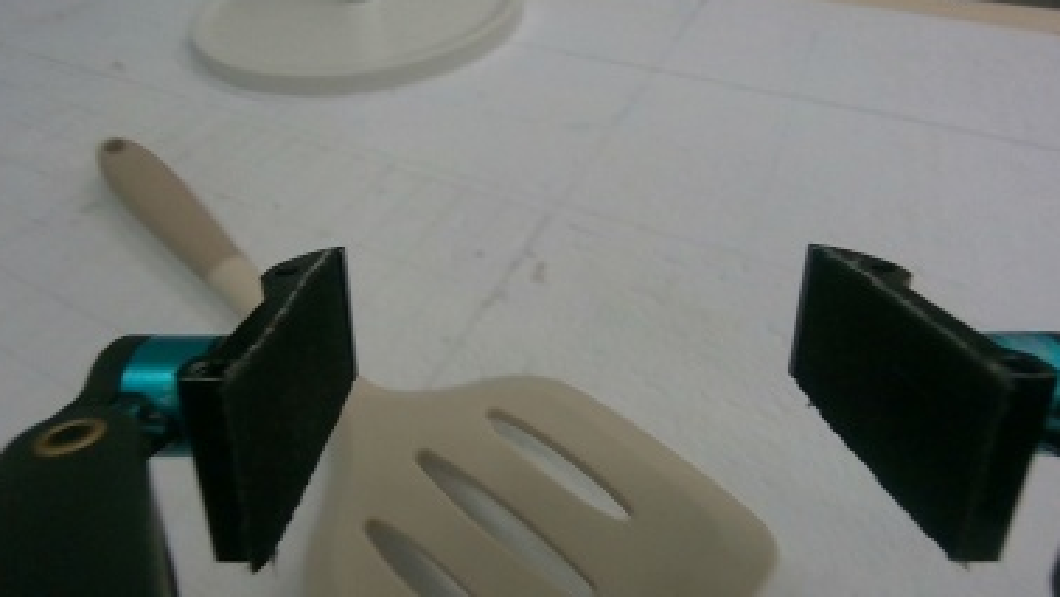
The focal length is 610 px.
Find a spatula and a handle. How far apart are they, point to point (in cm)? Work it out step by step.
Spatula: pixel (455, 519), depth ≈ 14.7 cm
Handle: pixel (144, 183), depth ≈ 25.8 cm
Difference across the image ≈ 17.1 cm
Depth difference = 25.8 − 14.7 = 11.1 cm
Distance = √(difference across the image² + depth difference²) = √(17.1² + 11.1²) = 20.4 cm
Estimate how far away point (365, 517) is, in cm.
15.0
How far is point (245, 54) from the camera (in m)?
0.340
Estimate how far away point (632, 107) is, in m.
0.301
